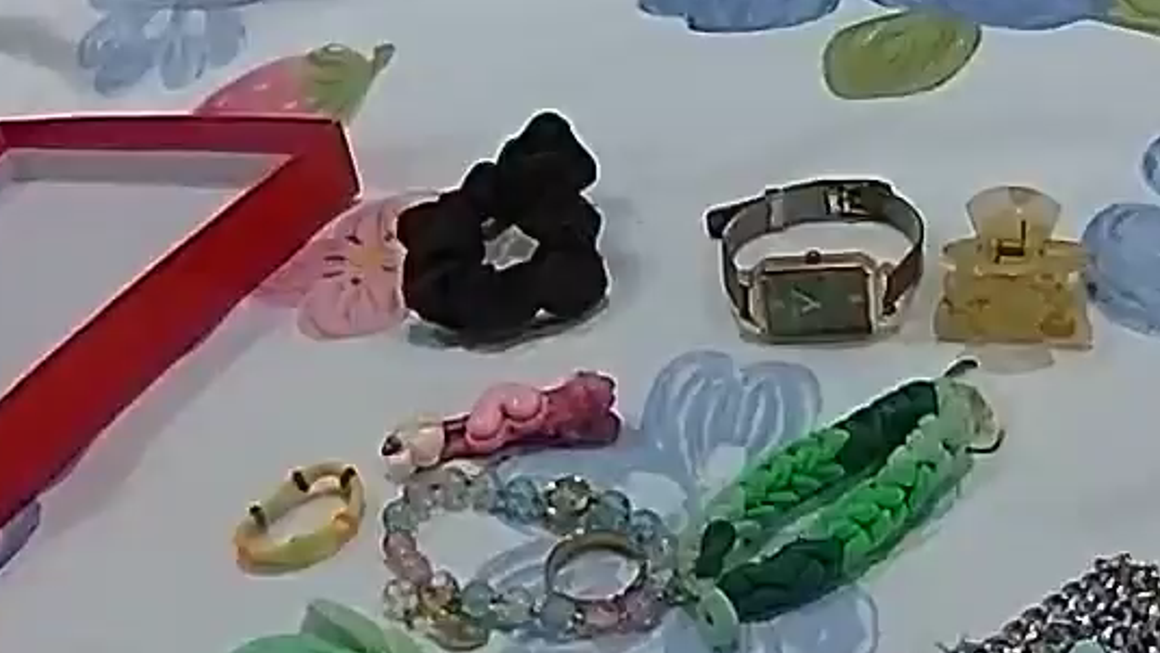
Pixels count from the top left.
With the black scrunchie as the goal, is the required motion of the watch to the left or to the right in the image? left
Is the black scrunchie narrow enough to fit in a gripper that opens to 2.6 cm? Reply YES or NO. NO
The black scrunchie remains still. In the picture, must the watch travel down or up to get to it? up
